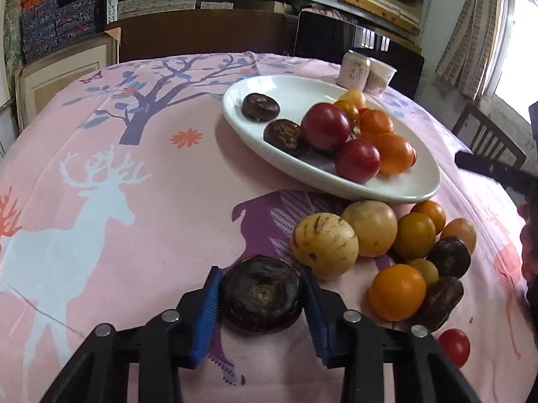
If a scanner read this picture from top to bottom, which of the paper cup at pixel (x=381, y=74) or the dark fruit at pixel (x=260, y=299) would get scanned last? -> the dark fruit
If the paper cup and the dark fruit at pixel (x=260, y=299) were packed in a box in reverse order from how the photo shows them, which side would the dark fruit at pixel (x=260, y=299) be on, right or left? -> right
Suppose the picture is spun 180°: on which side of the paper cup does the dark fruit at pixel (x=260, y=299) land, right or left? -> right
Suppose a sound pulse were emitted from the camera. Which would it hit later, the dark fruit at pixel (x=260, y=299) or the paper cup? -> the paper cup
